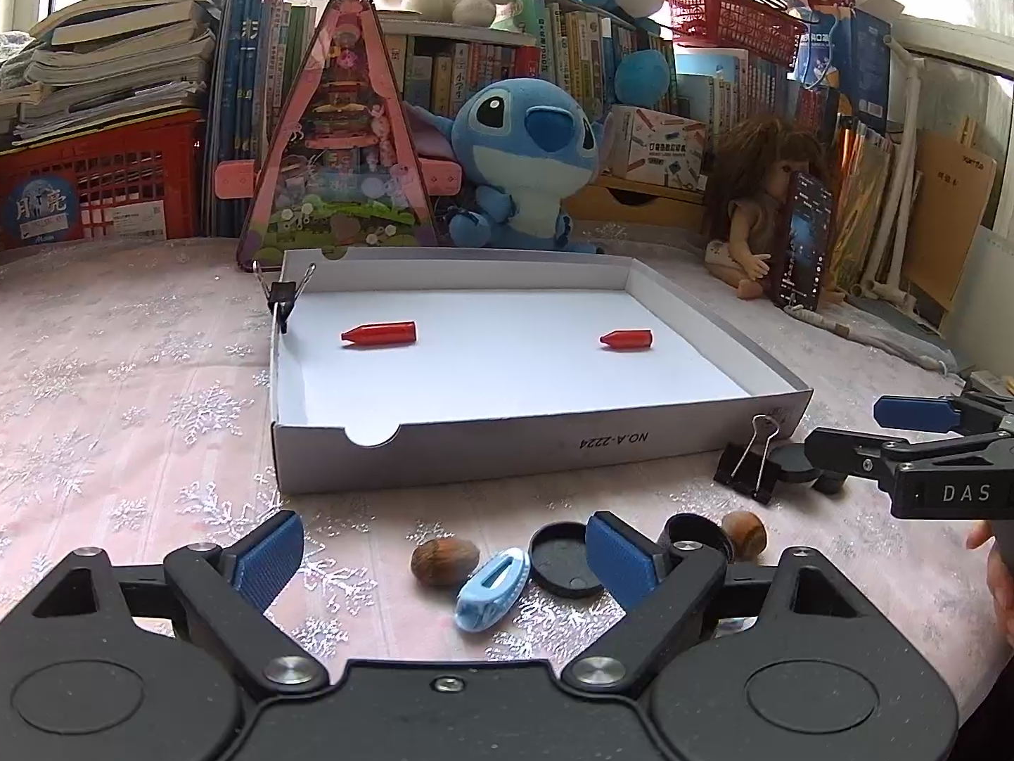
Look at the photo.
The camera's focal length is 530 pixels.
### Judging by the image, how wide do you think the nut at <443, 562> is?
roughly 2.3 centimetres

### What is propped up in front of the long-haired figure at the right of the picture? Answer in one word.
Phone

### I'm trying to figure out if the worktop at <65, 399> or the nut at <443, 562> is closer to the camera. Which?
the nut

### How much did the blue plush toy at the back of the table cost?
The photo doesn't show what the plush toy cost, so I can't tell.

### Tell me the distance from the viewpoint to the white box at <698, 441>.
roughly 25.0 centimetres

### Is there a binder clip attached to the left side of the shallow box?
Yes, a black binder clip is attached to its left side.

